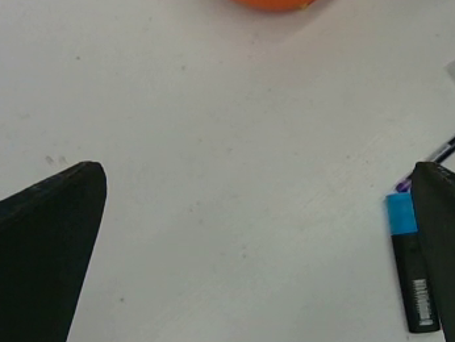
Would the blue cap seen at [399, 204] have to move leftward in the picture to reach its centre?
A) no
B) yes
B
If this photo were mirrored side-to-side, on which side of centre would the blue cap seen at [399, 204] be: left or right?
A) right
B) left
B
